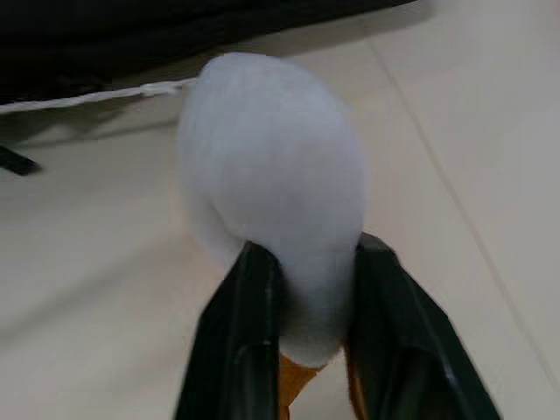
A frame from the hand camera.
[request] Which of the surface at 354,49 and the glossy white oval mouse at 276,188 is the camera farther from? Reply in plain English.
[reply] Seen from the camera, of the surface at 354,49 and the glossy white oval mouse at 276,188 the further one is the surface at 354,49.
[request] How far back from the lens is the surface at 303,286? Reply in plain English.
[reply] From the viewpoint of this photo, the surface at 303,286 is 2.9 inches away.
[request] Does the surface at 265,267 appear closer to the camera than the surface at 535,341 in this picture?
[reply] yes
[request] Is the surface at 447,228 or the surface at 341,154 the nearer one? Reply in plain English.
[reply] Comparing how far the surface at 447,228 and the surface at 341,154 are from the camera, the nearer is the surface at 341,154.
